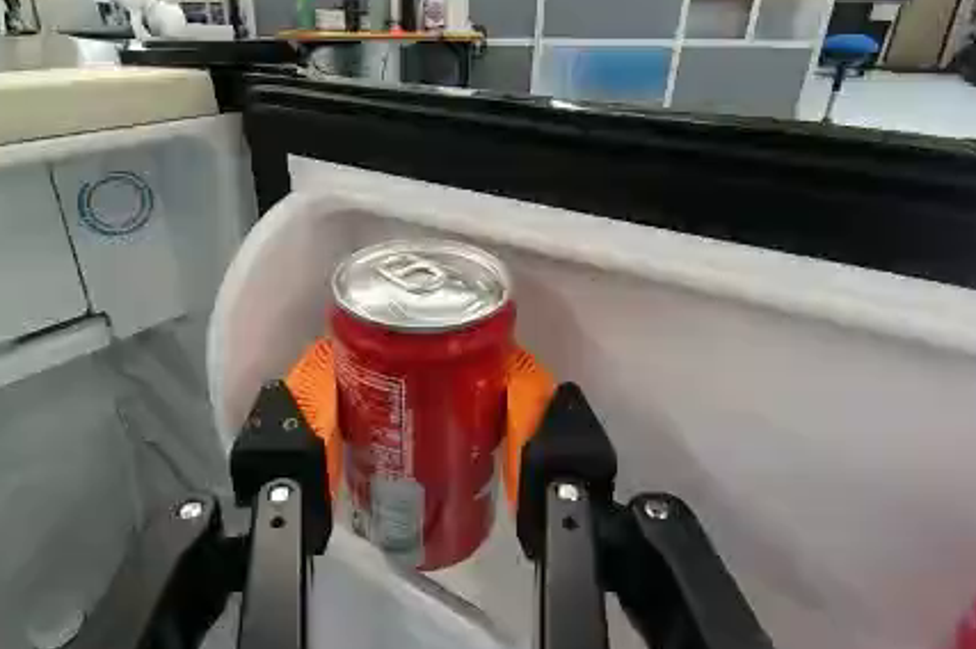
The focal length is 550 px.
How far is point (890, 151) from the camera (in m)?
0.14
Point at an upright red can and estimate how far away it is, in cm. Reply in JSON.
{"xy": [421, 394], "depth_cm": 16.2}
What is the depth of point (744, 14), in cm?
330.0
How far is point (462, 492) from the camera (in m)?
0.18
